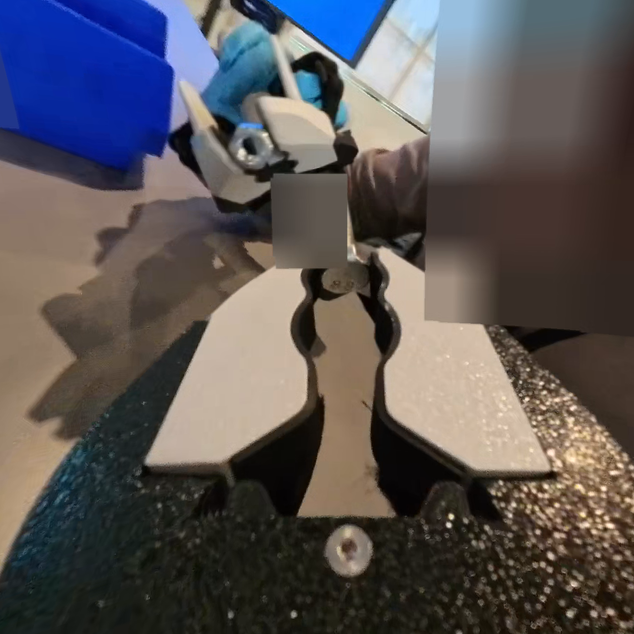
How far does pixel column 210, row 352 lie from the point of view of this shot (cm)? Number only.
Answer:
8.8
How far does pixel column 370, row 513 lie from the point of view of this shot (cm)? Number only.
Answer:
22.4
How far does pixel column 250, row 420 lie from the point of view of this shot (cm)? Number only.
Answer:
7.4
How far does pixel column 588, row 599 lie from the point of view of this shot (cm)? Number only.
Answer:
4.6
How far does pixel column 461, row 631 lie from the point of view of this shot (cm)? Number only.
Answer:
4.5
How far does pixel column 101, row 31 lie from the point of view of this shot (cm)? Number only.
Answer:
25.1
